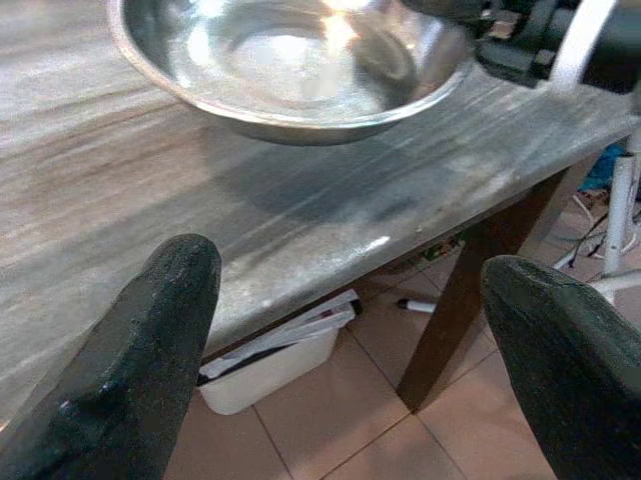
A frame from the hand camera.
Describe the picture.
A shiny metal bowl is at the top of the view over a grey streaked tabletop, with two dark gripper fingers in the foreground and a tiled floor below.
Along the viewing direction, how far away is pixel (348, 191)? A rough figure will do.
about 22cm
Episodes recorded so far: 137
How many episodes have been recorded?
137 episodes
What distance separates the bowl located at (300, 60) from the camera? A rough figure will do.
about 23cm
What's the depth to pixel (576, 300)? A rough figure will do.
about 7cm
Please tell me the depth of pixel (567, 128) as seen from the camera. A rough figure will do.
about 28cm
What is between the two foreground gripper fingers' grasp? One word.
Nothing
